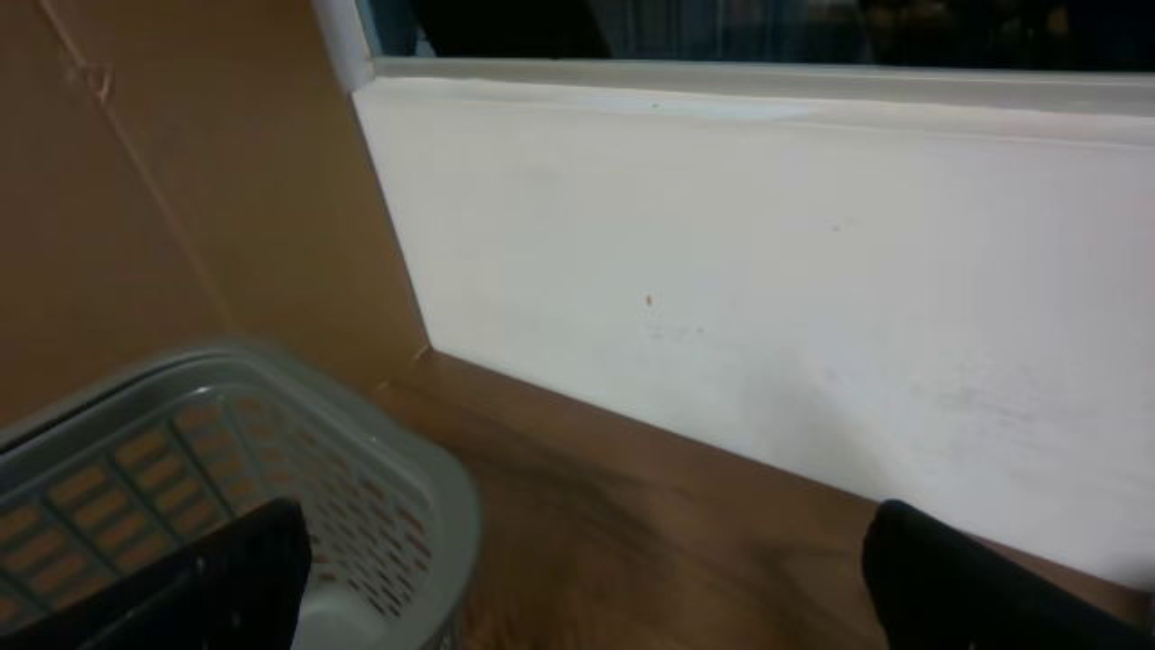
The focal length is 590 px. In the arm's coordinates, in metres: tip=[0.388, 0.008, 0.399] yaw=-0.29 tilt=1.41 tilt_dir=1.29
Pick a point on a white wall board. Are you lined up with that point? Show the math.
White wall board: pixel (827, 280)
Spot straight below the gripper: below the picture
Offset right in the picture: about 0.185 m
Offset up in the picture: about 0.345 m
Picture right, in the arm's axes = (cos(yaw), sin(yaw)) = (cos(-0.29), sin(-0.29)) = (0.958, -0.286)
Picture up, in the arm's axes = (-sin(yaw), cos(yaw)) = (0.286, 0.958)
Move = offset right * picture right + offset up * picture up = 0.185 * (0.958, -0.286) + 0.345 * (0.286, 0.958) = (0.276, 0.278) m
New position = tip + move = (0.388, 0.008) + (0.276, 0.278) = (0.664, 0.286) m
Distance to move = sqrt(0.276^2 + 0.278^2) = 0.392 m
Lined up (within 0.02 m)? 0.392 >= 0.02, so no
